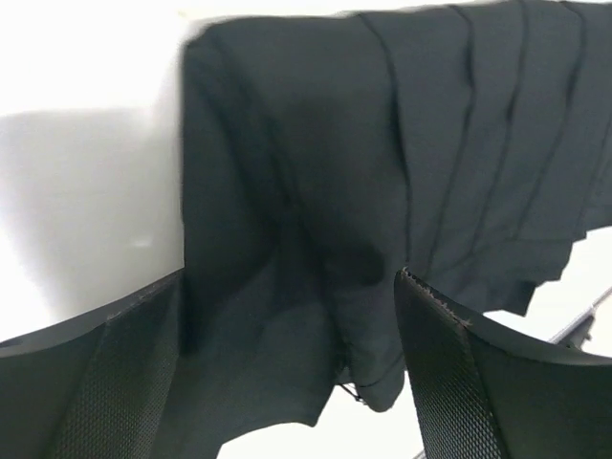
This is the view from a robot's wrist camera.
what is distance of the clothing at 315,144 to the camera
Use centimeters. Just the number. 12.7
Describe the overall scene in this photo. A dark piece of fabric with several folds lies across a pale, smooth surface. Two dark gripper fingers reach in from the bottom corners of the view, and the background is bright and slightly blurry.
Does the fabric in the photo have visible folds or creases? Yes, it does.
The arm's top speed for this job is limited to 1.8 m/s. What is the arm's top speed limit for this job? 1.8 m/s
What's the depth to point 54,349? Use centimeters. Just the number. 7.2
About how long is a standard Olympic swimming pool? A standard Olympic swimming pool is 50 metres long.
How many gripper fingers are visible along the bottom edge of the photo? Two
